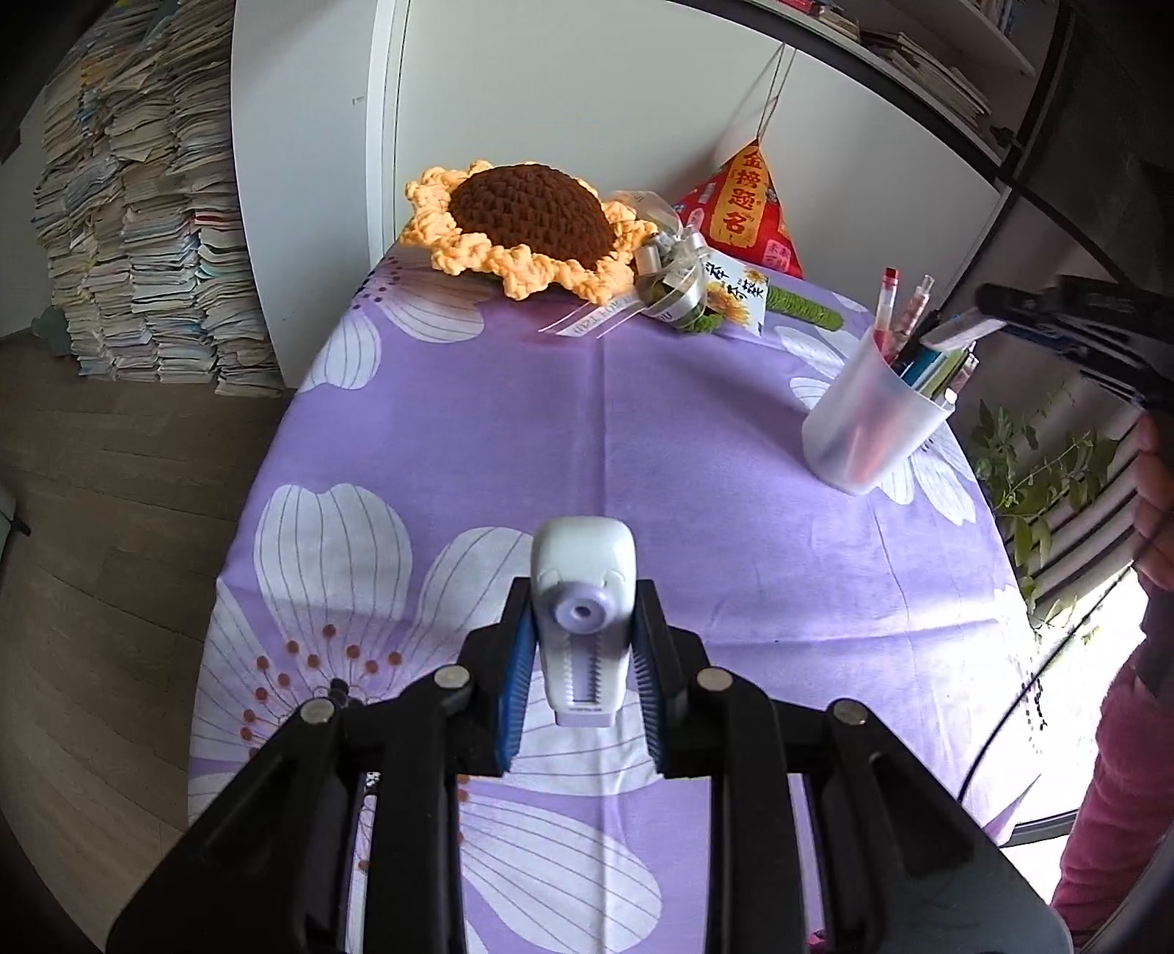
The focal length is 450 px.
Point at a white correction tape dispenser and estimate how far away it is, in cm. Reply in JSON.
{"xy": [580, 558], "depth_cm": 9.6}
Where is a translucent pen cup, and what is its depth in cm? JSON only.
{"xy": [866, 425], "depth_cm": 23.3}
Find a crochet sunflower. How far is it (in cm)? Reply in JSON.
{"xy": [527, 223], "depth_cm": 27.3}
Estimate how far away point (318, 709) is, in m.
0.06
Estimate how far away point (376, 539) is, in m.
0.19
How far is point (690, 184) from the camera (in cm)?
55.2
